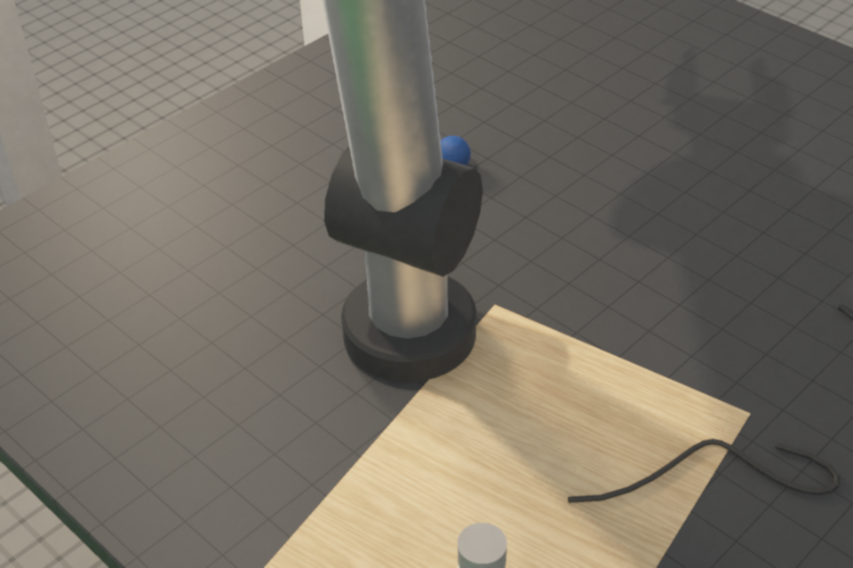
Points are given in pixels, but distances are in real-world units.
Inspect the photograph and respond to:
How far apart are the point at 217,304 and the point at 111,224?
0.182 m

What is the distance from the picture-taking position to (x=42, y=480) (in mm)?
1096

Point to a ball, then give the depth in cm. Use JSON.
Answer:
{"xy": [456, 150], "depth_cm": 137.8}

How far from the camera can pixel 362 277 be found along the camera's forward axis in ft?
4.202

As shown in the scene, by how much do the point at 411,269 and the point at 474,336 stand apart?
12.4 centimetres

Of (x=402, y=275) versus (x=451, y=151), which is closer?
(x=402, y=275)

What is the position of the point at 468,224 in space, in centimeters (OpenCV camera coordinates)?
(3.7, -5.2, 111.3)

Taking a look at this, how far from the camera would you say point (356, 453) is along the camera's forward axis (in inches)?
43.78

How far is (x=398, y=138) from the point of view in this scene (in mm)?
994

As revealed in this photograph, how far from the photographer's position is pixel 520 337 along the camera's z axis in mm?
1212

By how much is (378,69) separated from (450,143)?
0.446 metres

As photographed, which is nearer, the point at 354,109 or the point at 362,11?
the point at 362,11

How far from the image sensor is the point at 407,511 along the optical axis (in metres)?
1.063

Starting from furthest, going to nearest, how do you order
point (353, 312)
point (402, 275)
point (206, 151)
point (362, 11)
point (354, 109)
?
point (206, 151) > point (353, 312) > point (402, 275) > point (354, 109) > point (362, 11)

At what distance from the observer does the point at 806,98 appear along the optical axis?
1.496 meters

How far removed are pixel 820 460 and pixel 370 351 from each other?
407 mm

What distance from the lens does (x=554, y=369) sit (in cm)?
118.0

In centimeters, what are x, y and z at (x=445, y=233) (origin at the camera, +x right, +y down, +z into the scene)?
(1.6, -4.3, 106.8)
